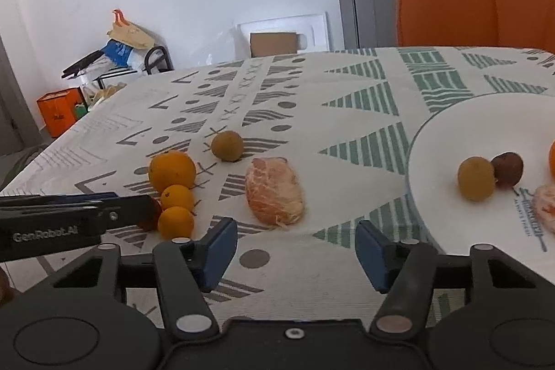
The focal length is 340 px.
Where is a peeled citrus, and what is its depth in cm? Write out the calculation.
Pixel: (274, 196)
Edge pixels: (245, 192), (303, 192)
Size in the image = 303 - 245 = 58 px
Real size: about 4.1 cm
Distance = focal length * real size / size in the image = 340 * 4.1 / 58 = 24.0 cm
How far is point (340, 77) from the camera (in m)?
0.393
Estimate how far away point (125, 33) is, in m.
1.676
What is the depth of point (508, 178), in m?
0.191
